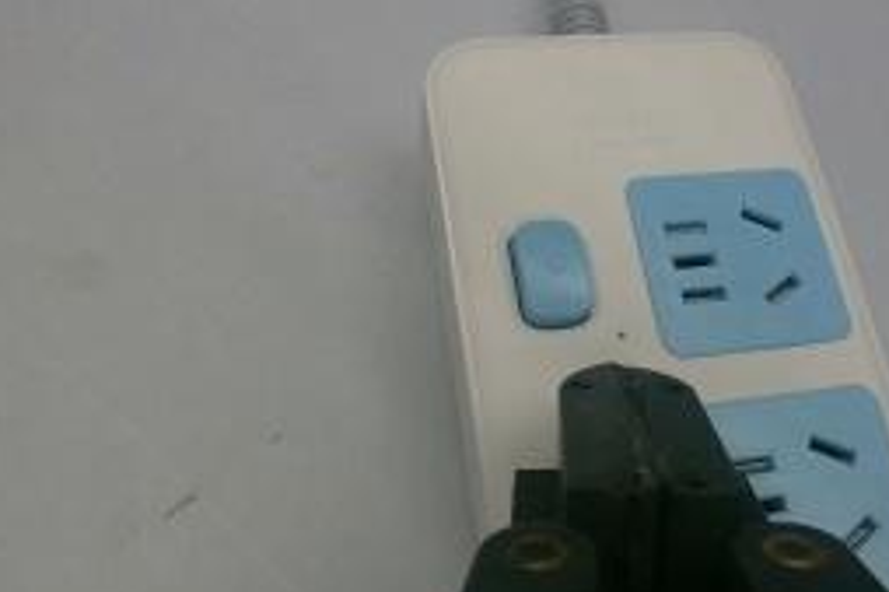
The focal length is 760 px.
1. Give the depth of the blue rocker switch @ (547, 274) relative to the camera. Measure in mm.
About 122 millimeters.
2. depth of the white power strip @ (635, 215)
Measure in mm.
130 millimeters or so.
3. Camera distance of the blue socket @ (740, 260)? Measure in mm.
The camera is 130 millimeters from the blue socket @ (740, 260).
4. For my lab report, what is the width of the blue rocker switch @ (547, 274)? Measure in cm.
Approximately 1.2 centimeters.
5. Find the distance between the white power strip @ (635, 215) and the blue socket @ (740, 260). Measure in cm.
roughly 1.9 centimeters
